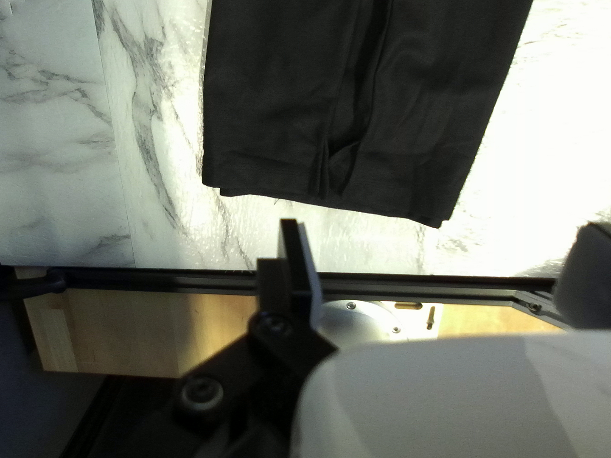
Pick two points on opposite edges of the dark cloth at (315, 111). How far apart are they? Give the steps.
True span ≈ 23.7 cm
Endpoints: (203, 111), (490, 113)
Apparent span = sqrt((490 - 203)^2 + (113 - 111)^2) = 287 px
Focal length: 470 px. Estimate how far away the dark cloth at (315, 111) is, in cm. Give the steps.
Distance = focal length * true span / apparent span = 470 * 23.7 / 287 = 38.8 cm
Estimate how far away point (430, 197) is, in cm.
41.4
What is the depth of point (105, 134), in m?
0.442
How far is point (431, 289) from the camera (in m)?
0.458
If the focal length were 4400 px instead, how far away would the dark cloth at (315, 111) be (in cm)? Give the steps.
Distance = focal length * true span / apparent span = 4400 * 23.7 / 287 = 363.3 cm
